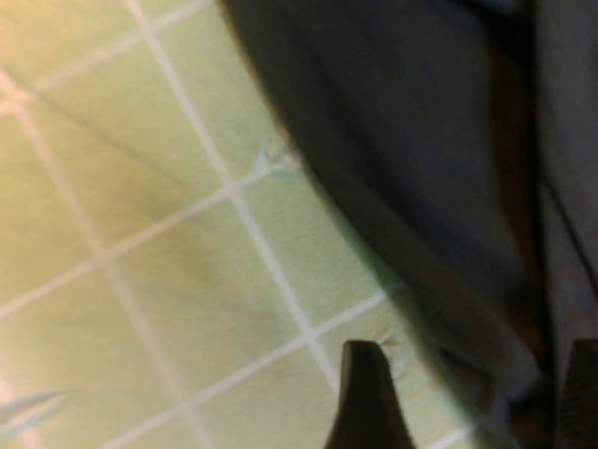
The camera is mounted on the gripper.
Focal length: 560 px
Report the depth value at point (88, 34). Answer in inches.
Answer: 6.0
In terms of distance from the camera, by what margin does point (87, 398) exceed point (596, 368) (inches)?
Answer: 2.0
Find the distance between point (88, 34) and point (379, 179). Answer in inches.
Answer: 3.5
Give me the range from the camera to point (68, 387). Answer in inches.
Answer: 5.9
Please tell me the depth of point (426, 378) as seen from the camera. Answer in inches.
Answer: 6.5
